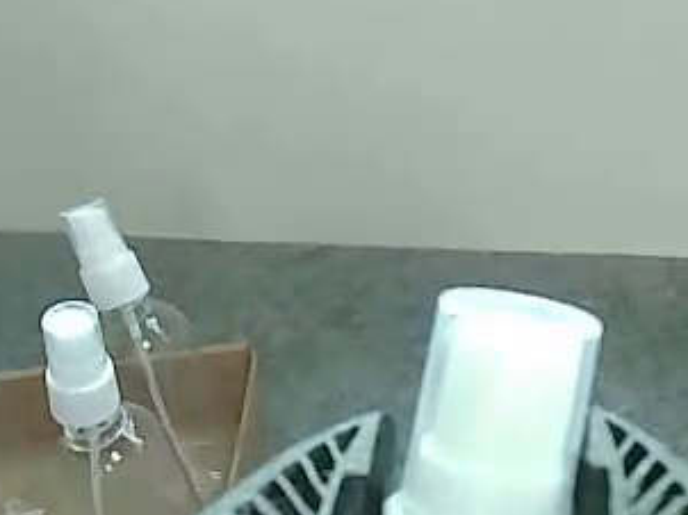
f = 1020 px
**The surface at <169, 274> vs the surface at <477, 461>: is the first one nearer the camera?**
Nope.

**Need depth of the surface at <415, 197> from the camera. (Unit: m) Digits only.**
0.567

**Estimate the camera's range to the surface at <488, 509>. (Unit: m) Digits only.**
0.116

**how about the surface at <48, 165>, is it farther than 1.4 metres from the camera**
Nope.

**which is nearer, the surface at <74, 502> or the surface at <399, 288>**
surface at <74, 502>

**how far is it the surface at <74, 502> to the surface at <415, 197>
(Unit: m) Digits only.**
0.229

